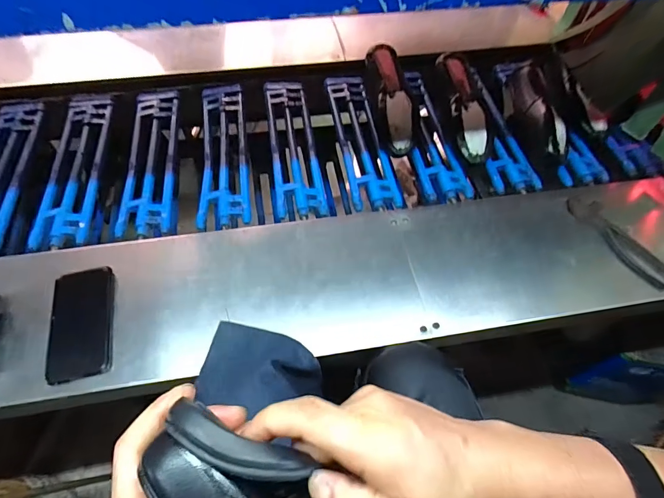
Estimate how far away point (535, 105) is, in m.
0.769
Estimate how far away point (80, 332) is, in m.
0.529
